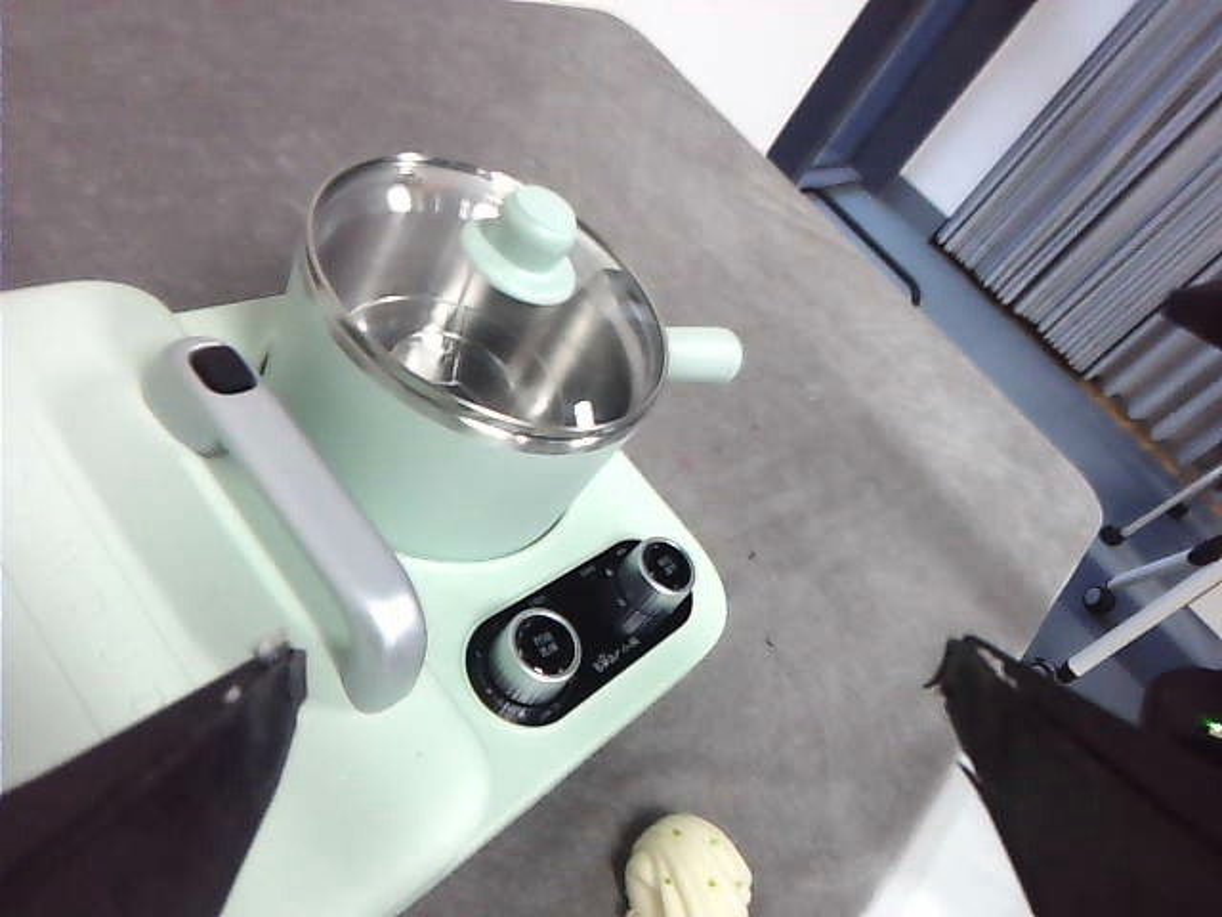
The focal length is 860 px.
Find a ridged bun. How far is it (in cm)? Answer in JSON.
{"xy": [688, 870], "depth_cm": 37.0}
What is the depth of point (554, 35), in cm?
92.8
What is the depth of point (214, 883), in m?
0.102
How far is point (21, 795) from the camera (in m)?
0.084
